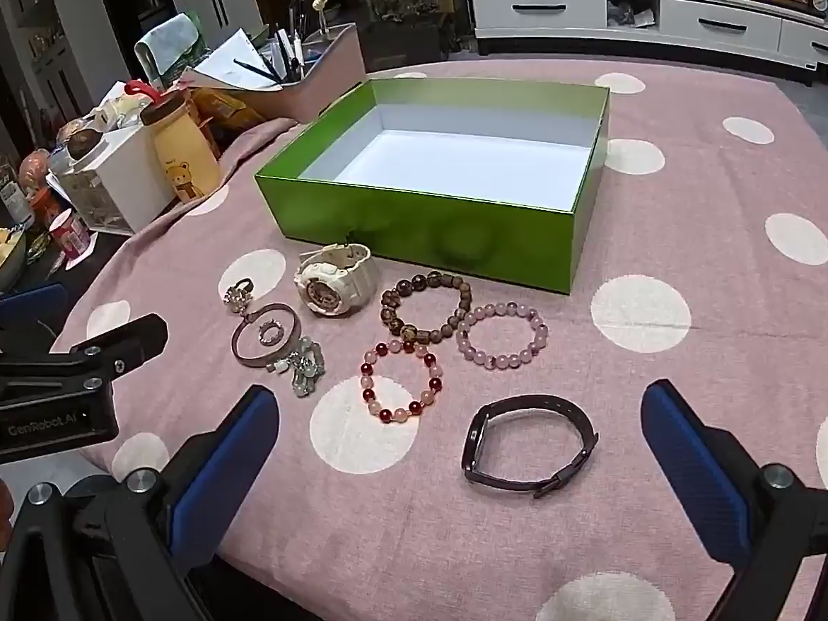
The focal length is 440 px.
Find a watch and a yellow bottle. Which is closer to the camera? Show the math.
Watch: pixel (336, 279), depth ≈ 29.9 cm
Yellow bottle: pixel (187, 158), depth ≈ 45.2 cm
Compare the depths: 29.9 < 45.2
Answer: watch
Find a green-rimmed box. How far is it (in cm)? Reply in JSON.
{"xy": [474, 177], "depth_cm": 42.2}
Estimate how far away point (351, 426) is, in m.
0.256
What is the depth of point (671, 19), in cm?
153.1
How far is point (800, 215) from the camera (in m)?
0.328
